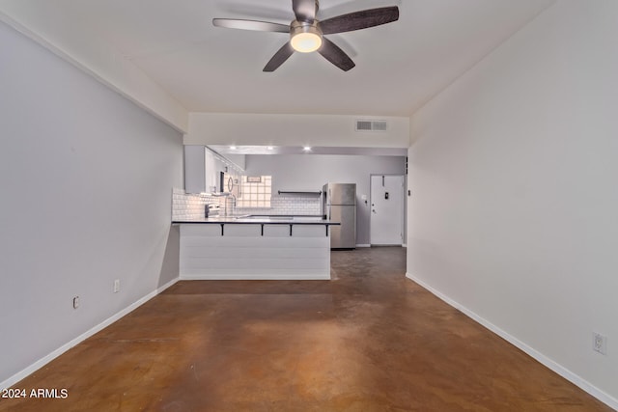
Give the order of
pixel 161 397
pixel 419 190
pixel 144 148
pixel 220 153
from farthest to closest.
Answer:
1. pixel 220 153
2. pixel 419 190
3. pixel 144 148
4. pixel 161 397

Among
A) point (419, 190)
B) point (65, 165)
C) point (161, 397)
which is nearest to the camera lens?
point (161, 397)

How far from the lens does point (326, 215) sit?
22.9 ft

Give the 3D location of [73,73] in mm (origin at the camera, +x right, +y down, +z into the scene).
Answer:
(-1838, -1034, 2076)

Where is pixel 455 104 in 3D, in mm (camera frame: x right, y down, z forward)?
(1660, -1150, 3014)

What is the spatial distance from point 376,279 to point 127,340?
3243mm

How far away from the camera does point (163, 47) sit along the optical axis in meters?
2.43

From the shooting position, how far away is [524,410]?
149 centimetres

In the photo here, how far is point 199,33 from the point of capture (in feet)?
7.28

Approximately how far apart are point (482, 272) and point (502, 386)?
1.10 metres

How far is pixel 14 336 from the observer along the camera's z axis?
1.65 m

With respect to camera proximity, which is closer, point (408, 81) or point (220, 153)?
point (408, 81)

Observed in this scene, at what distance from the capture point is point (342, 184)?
6.86 m

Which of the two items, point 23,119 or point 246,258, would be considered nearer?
point 23,119

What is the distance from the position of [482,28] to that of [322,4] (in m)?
1.32

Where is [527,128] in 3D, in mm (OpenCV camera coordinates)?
(1712, -605, 2080)

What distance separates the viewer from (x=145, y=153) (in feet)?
9.91

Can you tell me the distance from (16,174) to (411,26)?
9.68 feet

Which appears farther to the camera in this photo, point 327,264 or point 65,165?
point 327,264

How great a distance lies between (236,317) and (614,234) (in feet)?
9.59

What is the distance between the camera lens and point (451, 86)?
3086mm

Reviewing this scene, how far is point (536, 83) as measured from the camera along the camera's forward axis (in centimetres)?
201

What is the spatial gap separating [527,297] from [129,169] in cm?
377
